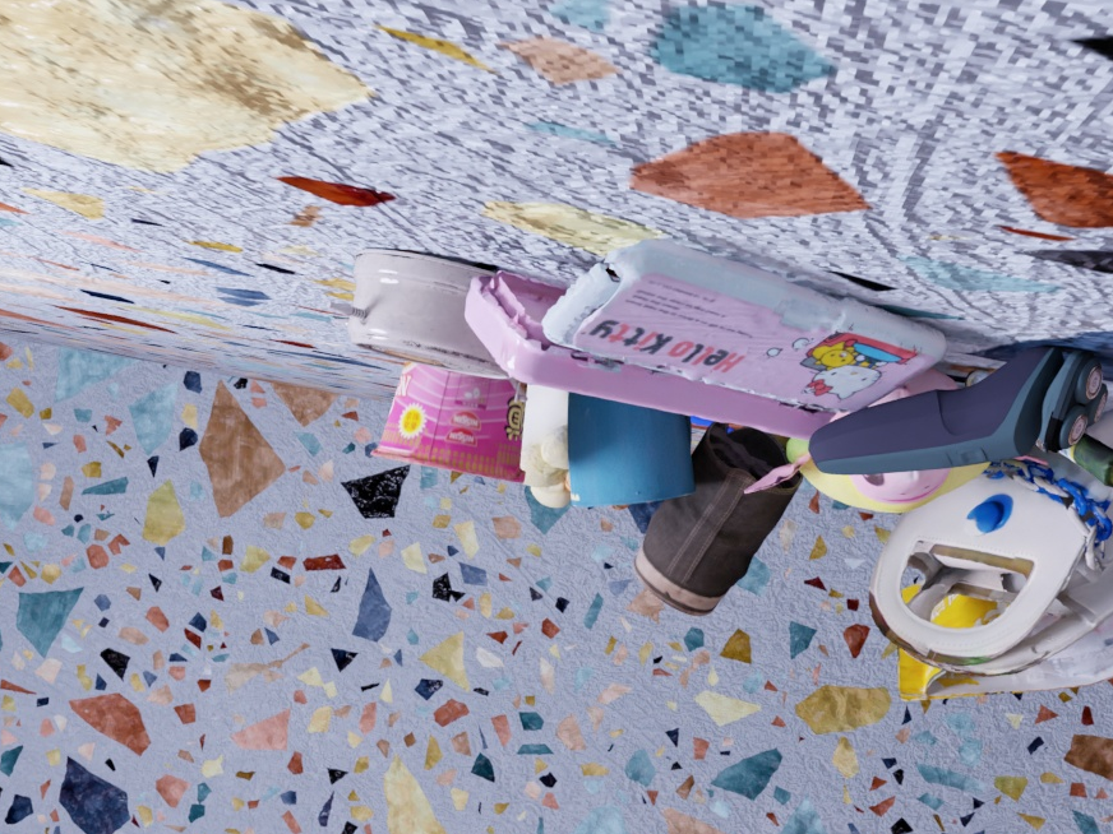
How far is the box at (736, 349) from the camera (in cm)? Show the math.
Edges: (470, 282), (918, 373)
Real size across the view ~ 21.6 cm
Size in pixels = sqrt((918 - 470)**2 + (373 - 282)**2) = 457 px
Focal length ~ 1170 px
Distance from the camera = focal length * real size / size in pixels = 1170 * 21.6 / 457 = 55.3 cm
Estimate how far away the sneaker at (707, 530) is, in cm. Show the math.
Edges: (772, 436), (667, 604)
Real size across the view ~ 15.5 cm
Size in pixels = sqrt((772 - 667)**2 + (604 - 436)**2) = 198 px
Distance from the camera = focal length * real size / size in pixels = 1170 * 15.5 / 198 = 91.6 cm
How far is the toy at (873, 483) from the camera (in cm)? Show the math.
Edges: (747, 494), (938, 371)
Real size across the view ~ 14.8 cm
Size in pixels = sqrt((938 - 747)**2 + (494 - 371)**2) = 227 px
Distance from the camera = focal length * real size / size in pixels = 1170 * 14.8 / 227 = 76.3 cm
